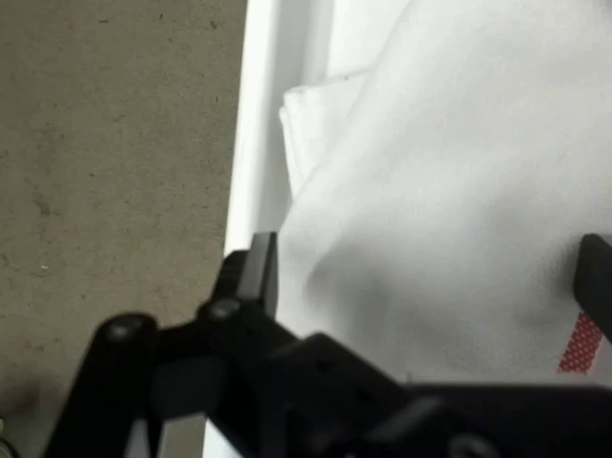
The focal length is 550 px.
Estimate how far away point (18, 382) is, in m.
1.362
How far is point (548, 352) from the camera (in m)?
0.162
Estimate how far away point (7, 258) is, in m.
1.352
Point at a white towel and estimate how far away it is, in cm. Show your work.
Location: (498, 153)
Edge pixels: (350, 111), (598, 231)
Span in pixels = sqrt((598 - 350)^2 + (231 - 111)^2) = 276 px
Physical span ≈ 7.8 cm
Depth = focal length * physical span / span in pixels = 550 * 7.8 / 276 = 15.5 cm
